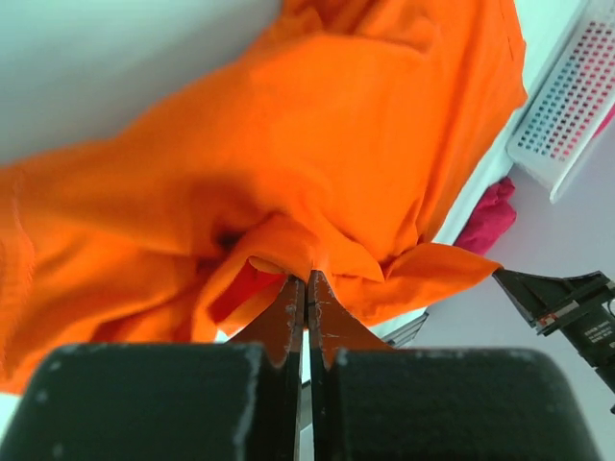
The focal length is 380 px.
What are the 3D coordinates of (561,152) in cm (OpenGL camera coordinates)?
(39.1, 12.7, -57.9)

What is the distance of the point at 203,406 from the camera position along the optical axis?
0.031 metres

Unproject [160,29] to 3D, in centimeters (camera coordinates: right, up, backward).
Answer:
(-5.6, 7.6, -13.8)

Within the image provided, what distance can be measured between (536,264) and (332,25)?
81.1 centimetres

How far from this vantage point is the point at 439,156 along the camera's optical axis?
401 mm

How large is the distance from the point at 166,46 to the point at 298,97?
68 millimetres

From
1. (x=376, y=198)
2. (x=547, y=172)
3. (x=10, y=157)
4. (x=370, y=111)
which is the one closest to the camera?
(x=10, y=157)

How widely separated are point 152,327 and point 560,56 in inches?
28.76

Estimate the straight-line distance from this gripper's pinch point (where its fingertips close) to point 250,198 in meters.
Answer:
0.065

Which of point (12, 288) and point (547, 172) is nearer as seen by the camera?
point (12, 288)

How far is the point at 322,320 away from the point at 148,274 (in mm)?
110

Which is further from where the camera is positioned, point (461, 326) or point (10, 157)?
point (461, 326)

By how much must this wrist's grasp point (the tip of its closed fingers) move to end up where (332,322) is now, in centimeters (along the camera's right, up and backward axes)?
(0.7, -0.4, 5.8)

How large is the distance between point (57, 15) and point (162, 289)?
113mm

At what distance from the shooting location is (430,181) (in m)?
0.422

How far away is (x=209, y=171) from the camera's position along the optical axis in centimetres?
16.8

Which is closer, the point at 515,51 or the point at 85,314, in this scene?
the point at 85,314

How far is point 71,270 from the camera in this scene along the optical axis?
14.7cm

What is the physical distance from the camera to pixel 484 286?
0.872 meters

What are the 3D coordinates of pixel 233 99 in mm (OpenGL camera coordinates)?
(-33, 58, -161)

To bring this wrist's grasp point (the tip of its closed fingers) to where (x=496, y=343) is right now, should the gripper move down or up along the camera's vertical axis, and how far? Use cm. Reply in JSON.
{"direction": "down", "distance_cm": 23.6}

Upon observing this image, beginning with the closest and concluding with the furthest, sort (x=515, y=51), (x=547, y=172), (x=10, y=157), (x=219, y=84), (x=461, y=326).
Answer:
(x=10, y=157)
(x=219, y=84)
(x=515, y=51)
(x=547, y=172)
(x=461, y=326)

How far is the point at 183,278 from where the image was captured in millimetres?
182

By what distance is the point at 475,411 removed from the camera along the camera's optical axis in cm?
3.1

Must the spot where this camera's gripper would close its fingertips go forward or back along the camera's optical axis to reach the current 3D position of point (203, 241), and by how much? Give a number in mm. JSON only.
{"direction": "forward", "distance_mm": 34}

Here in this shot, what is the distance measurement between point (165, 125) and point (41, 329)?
94 mm

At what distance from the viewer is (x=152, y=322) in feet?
0.600
